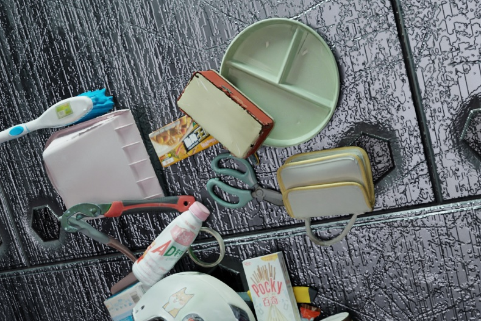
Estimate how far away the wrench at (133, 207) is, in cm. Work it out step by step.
Opposite edges: (60, 221), (193, 196)
True size across the view ≈ 27.6 cm
Size in the image = √((193 - 60)² + (221 - 196)²) = 135 px
Focal length ≈ 560 px
Depth = focal length × true size / size in the image = 560 × 27.6 / 135 = 114.5 cm
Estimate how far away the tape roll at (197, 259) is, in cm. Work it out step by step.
Opposite edges: (217, 231), (197, 265)
True size across the view ≈ 8.1 cm
Size in the image = √((217 - 197)² + (265 - 231)²) = 39 px
Depth = focal length × true size / size in the image = 560 × 8.1 / 39 = 116.3 cm
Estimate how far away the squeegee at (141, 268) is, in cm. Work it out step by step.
Opposite edges: (78, 229), (201, 222)
True size across the view ≈ 26.6 cm
Size in the image = √((201 - 78)² + (229 - 222)²) = 123 px
Depth = focal length × true size / size in the image = 560 × 26.6 / 123 = 121.1 cm
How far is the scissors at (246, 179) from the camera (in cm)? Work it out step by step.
Opposite edges: (227, 153), (280, 206)
True size across the view ≈ 14.7 cm
Size in the image = √((280 - 227)² + (206 - 153)²) = 75 px
Depth = focal length × true size / size in the image = 560 × 14.7 / 75 = 109.8 cm
